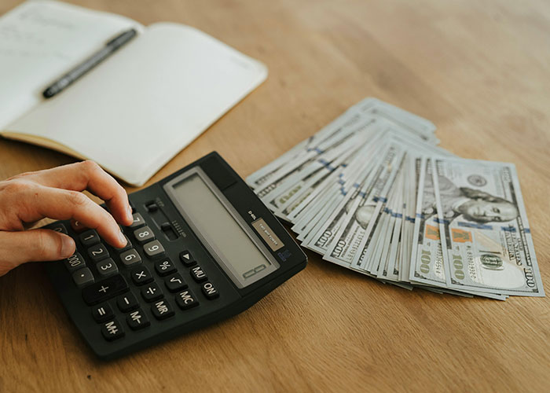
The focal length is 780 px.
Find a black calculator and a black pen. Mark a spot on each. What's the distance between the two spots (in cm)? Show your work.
Black calculator: pixel (174, 260), depth ≈ 54.4 cm
Black pen: pixel (89, 63), depth ≈ 70.0 cm
Difference across the image ≈ 19.1 cm
Depth difference = 70.0 − 54.4 = 15.6 cm
Total distance = √(difference across the image² + depth difference²) = √(19.1² + 15.6²) = 24.7 cm
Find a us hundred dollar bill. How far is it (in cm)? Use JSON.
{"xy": [485, 229], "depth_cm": 59.8}
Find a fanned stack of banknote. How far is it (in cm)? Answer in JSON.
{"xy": [405, 207], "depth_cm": 61.3}
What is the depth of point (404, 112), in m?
0.701
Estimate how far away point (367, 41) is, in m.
0.784
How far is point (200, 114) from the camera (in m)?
0.668
